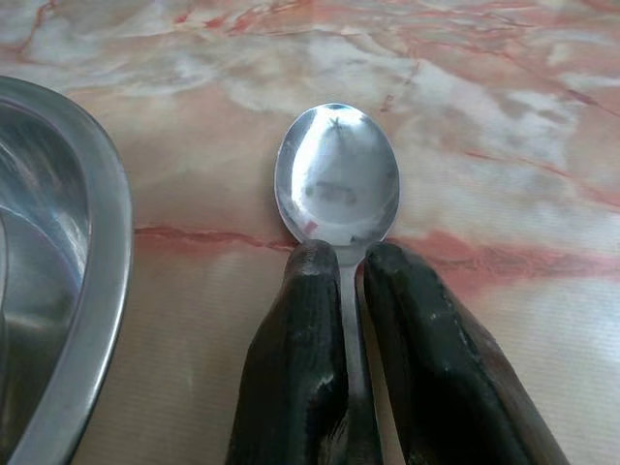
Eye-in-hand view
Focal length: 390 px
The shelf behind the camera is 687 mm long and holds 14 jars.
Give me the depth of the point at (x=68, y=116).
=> 0.093 m
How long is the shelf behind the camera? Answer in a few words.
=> 687 mm long
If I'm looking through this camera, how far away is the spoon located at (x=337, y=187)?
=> 0.129 m
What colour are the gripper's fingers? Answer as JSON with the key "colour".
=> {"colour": "black"}
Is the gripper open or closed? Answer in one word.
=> Closed
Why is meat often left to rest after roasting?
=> Resting helps the meat hold on to its juices when it is cut.
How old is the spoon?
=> Can't tell from the photo.
